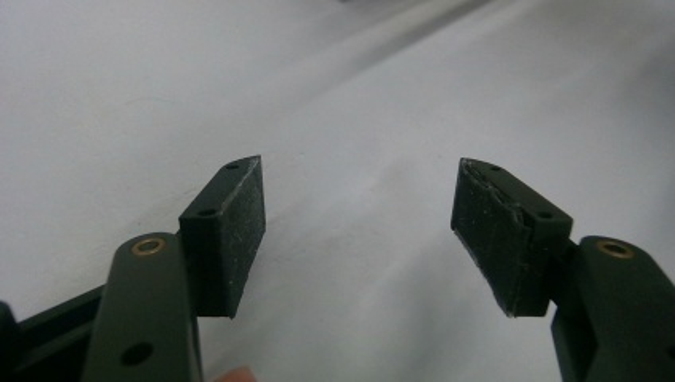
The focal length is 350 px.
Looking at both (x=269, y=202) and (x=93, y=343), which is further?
(x=269, y=202)

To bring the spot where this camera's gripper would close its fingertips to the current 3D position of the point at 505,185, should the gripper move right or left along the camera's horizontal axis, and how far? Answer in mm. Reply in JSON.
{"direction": "right", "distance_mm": 37}

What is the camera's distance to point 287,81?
6.01 inches

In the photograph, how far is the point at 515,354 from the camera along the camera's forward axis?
11.0cm

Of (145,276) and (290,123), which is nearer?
(145,276)

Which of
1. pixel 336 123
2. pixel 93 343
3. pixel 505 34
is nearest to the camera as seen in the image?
pixel 93 343

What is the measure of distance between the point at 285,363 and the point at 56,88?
0.451 ft

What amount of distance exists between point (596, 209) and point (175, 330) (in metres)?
0.159

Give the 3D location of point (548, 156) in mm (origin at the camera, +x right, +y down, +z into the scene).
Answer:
(93, -15, 151)

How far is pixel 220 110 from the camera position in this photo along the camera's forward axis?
14.1cm

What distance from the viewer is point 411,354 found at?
0.349 feet

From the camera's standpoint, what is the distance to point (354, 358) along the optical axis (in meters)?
0.104

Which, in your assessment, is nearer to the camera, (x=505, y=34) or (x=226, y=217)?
(x=226, y=217)

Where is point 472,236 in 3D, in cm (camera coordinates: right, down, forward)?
(3.7, 1.2, 9.5)

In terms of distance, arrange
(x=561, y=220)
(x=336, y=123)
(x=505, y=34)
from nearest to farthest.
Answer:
(x=561, y=220), (x=336, y=123), (x=505, y=34)

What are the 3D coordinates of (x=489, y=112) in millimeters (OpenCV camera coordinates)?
(70, -37, 159)

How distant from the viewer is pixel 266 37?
0.164m

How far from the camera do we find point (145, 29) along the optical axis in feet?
0.515

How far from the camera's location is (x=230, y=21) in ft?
0.545

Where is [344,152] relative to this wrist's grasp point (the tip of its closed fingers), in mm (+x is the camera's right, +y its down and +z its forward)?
(-2, -11, 31)

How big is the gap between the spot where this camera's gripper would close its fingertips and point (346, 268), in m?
0.032

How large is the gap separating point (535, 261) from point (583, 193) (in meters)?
0.095

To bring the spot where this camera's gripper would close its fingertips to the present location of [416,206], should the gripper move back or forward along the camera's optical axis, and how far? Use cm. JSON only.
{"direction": "forward", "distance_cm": 2.4}

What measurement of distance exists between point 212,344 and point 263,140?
0.074 meters

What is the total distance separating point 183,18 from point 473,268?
169 millimetres

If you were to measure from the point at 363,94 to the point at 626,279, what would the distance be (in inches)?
4.60

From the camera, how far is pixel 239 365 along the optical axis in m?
0.099
